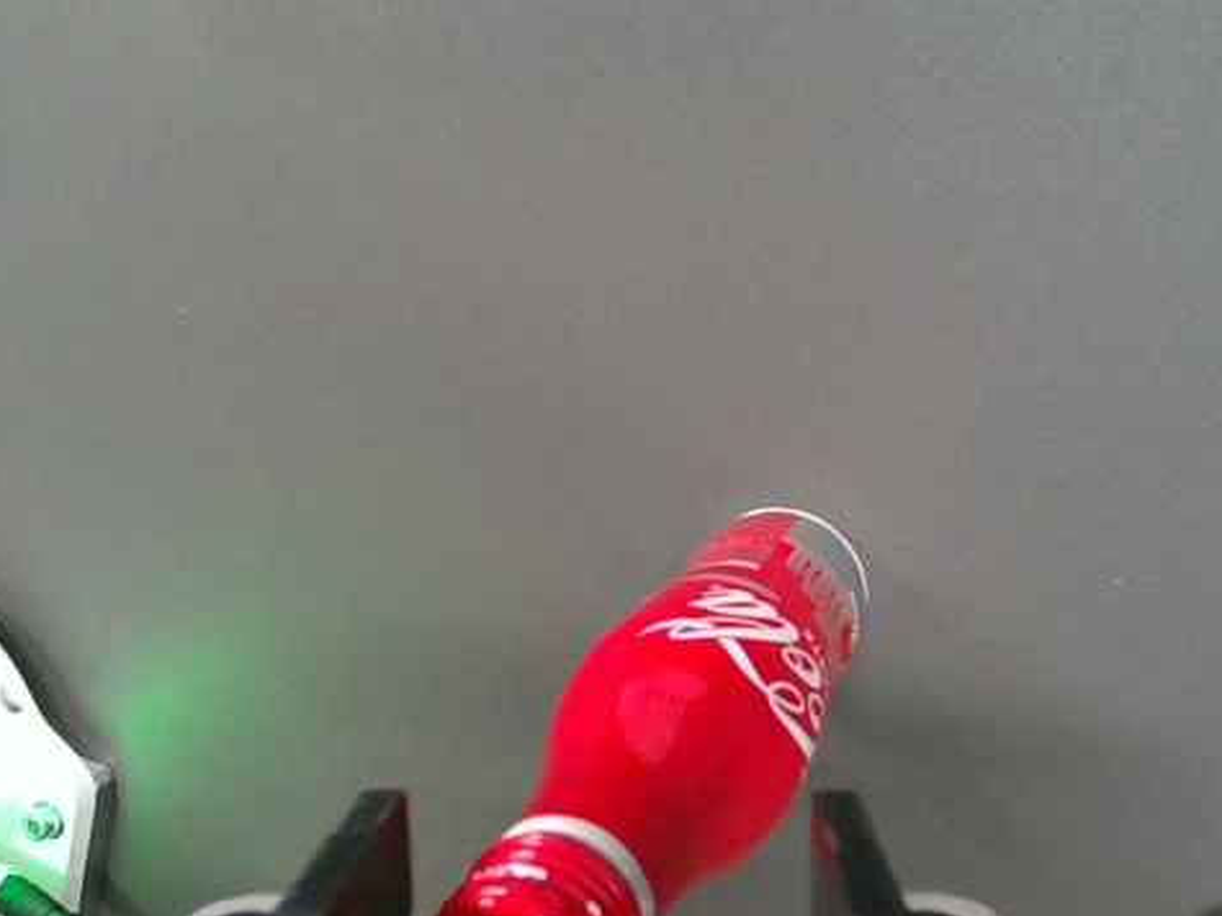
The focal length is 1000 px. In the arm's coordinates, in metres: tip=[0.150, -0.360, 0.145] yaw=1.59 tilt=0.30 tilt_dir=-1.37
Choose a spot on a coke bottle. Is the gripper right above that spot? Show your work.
Coke bottle: at (688, 773)
Going straight down, the gripper lands at: (595, 830)
Gap right in the image ≈ 0.012 m
Gap up in the image ≈ 0.006 m
Image right, in the arm's axes = (cos(yaw), sin(yaw)) = (cos(1.59), sin(1.59)) = (-0.019, 1.000)
Image up, in the arm's axes = (-sin(yaw), cos(yaw)) = (-1.000, -0.019)
Move = gap right · image right + gap up · image up = 0.012 · (-0.019, 1.000) + 0.006 · (-1.000, -0.019) = (-0.006, 0.012) m
Goal = tip + move = (0.150, -0.360) + (-0.006, 0.012) = (0.144, -0.348) m
Distance to move = √((-0.006)² + 0.012²) = 0.013 m
Lined up (within 0.02 m)? 0.013 < 0.02, so yes
